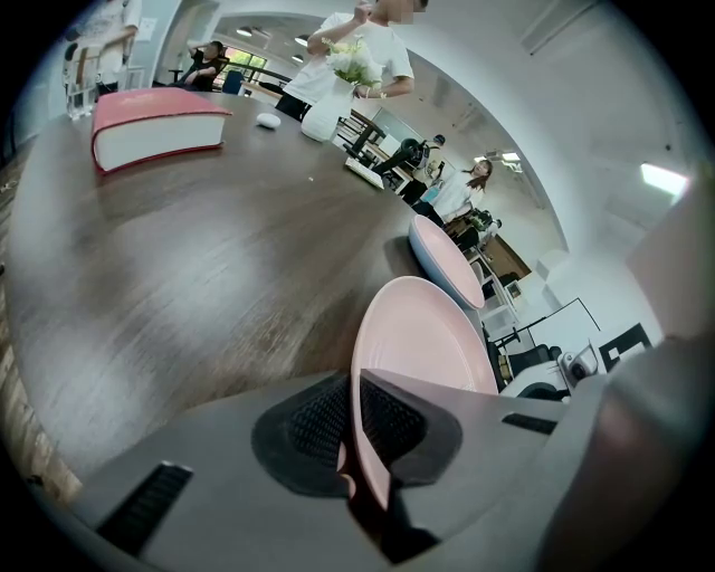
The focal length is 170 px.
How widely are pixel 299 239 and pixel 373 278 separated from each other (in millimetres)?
91

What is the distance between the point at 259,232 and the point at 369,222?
7.26 inches

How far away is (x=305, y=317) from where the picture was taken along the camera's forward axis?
0.396ft

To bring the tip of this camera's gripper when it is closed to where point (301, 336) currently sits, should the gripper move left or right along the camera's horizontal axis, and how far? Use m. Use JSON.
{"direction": "left", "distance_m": 0.045}

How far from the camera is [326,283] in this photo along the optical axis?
15.0 cm

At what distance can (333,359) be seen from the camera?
0.12 m

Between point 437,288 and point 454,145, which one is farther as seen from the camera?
point 454,145

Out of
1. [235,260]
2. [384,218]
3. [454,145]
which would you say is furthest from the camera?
[454,145]

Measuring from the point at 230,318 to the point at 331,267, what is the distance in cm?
10.0

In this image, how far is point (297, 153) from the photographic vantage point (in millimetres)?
280

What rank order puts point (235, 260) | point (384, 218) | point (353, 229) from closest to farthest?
1. point (235, 260)
2. point (353, 229)
3. point (384, 218)

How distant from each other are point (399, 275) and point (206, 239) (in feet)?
0.73

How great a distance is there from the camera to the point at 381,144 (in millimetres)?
1978

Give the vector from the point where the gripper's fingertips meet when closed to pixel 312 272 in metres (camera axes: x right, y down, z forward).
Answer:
(-0.046, -0.068, 0.038)

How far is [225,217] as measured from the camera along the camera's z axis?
0.12 meters

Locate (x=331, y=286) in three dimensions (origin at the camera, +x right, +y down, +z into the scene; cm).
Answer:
(-2.1, -0.2, 15.1)

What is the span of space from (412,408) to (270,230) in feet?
0.56

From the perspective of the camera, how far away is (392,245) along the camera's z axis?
27.6 cm

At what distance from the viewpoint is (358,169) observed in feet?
1.32

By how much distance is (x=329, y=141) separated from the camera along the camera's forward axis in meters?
0.51

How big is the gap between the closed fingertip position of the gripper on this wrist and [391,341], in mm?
50

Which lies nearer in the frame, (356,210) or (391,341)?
(391,341)

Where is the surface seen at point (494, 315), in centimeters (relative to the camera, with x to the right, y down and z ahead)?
(244.5, 47.4, 245.3)

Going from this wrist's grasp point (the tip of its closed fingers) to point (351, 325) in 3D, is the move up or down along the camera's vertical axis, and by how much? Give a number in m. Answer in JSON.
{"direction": "up", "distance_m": 0.022}

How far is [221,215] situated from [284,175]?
132 mm

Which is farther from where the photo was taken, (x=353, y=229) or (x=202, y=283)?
(x=353, y=229)

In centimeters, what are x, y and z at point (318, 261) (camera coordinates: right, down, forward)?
(-3.4, -2.5, 15.8)
